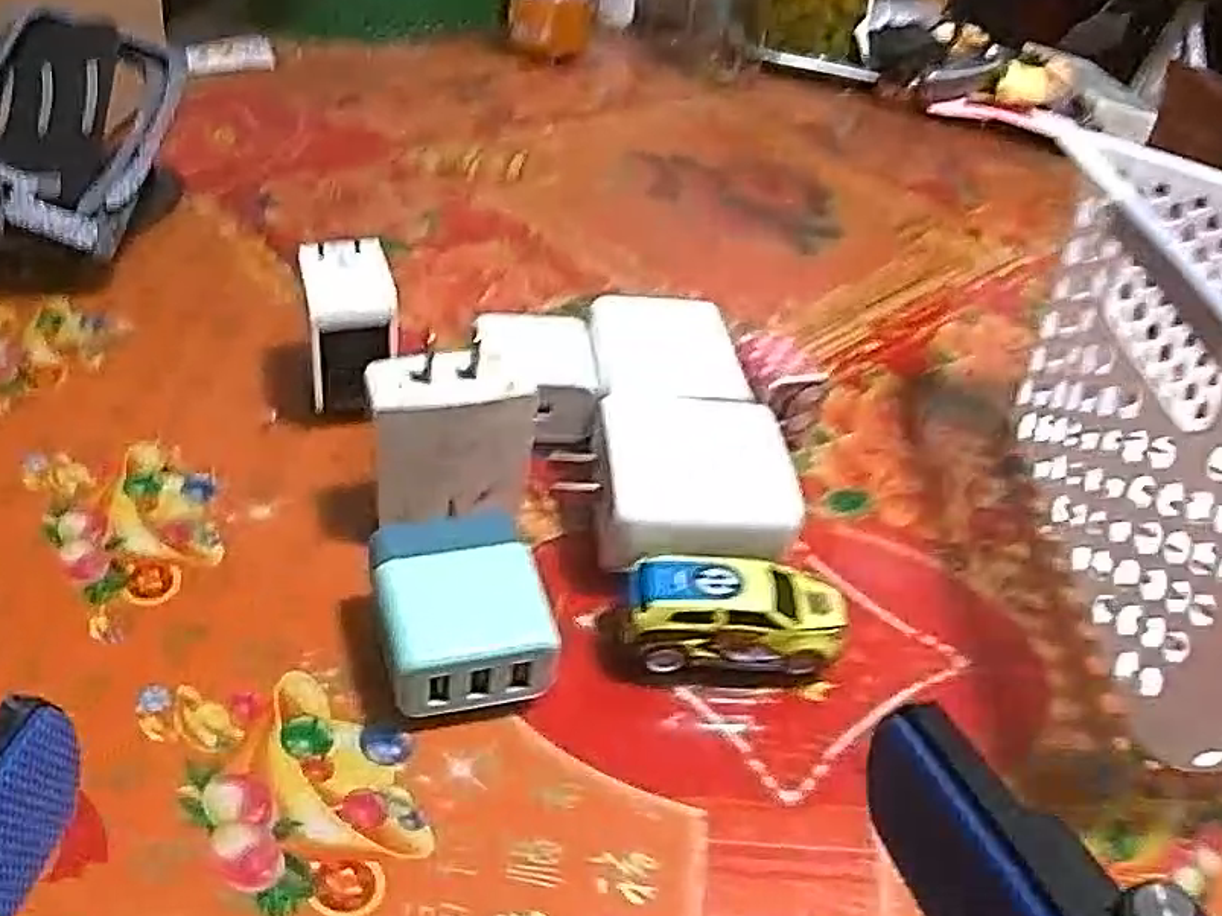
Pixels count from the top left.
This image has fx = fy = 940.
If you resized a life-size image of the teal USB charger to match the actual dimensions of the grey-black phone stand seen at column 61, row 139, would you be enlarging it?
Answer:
yes
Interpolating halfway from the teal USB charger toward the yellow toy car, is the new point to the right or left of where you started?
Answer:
right
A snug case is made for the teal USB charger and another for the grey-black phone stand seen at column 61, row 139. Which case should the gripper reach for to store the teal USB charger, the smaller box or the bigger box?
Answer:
the smaller box
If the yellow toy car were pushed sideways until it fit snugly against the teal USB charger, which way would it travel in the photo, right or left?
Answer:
left
